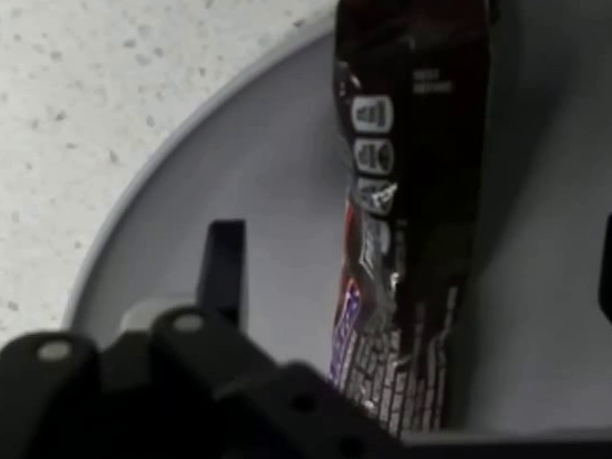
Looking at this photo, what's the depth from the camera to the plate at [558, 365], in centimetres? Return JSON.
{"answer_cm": 21.6}

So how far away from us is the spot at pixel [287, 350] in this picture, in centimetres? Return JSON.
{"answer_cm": 21.7}

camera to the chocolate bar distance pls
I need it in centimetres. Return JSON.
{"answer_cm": 16.2}

